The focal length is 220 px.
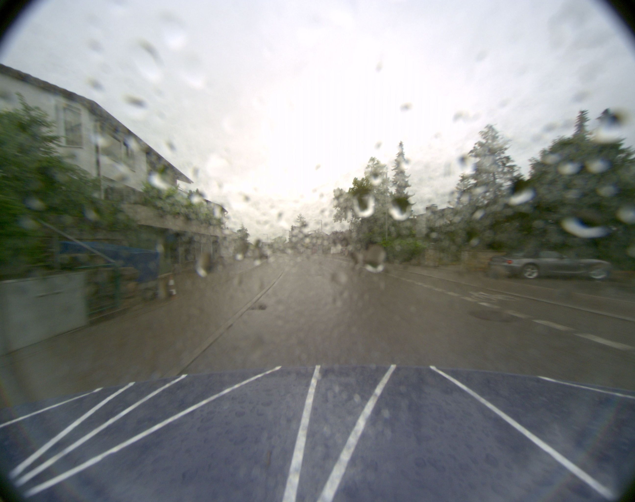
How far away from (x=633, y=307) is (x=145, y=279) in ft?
42.2

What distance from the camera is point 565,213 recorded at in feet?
31.3

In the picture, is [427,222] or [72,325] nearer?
[72,325]

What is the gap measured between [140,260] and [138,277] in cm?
55

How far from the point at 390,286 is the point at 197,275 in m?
10.7

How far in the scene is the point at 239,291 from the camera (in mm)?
9020

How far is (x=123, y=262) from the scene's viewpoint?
611 cm

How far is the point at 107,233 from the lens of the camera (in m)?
8.55

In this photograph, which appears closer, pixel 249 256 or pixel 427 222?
pixel 427 222

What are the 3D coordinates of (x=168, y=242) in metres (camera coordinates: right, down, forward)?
(-8.64, -0.65, 12.84)

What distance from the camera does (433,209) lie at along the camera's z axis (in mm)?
26466

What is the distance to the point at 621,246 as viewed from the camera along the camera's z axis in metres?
10.5

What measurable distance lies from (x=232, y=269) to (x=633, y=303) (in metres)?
18.0

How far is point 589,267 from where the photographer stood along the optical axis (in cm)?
881

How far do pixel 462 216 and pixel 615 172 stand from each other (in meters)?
11.2

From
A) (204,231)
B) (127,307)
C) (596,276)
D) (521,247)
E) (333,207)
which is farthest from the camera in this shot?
(333,207)

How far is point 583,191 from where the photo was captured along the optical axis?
10.2 m

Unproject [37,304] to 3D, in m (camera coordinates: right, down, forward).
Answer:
(-4.54, 0.82, 3.60)

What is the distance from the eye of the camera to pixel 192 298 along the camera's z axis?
7.77 m

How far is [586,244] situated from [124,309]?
18.3m

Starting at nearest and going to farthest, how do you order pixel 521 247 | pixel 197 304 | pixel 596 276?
pixel 197 304 < pixel 596 276 < pixel 521 247

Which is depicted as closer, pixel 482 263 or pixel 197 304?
pixel 197 304

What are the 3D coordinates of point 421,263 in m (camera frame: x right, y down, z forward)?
(8.48, 0.81, 18.40)
